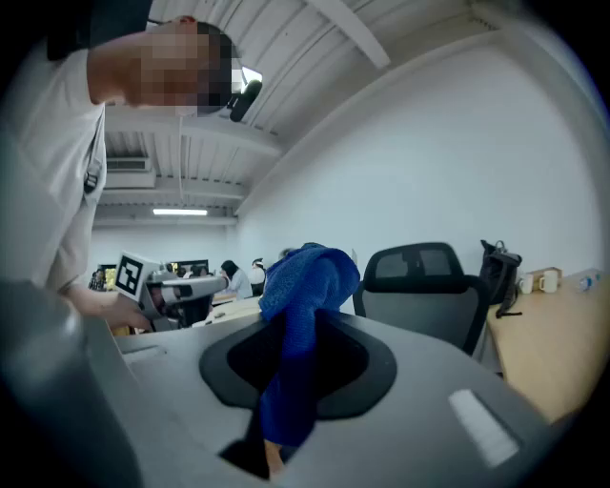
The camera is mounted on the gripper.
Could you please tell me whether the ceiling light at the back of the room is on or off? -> It is on.
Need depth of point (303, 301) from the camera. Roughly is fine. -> 10cm
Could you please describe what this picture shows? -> A wide-angle view of a white-walled room shows a blue cloth held up in front of the camera, a person in a white top on the left holding a device with a black-and-white marker, an office chair, a wooden table on the right and other people in the background.
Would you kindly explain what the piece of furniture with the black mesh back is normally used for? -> It is normally used for sitting on, such as at a desk.
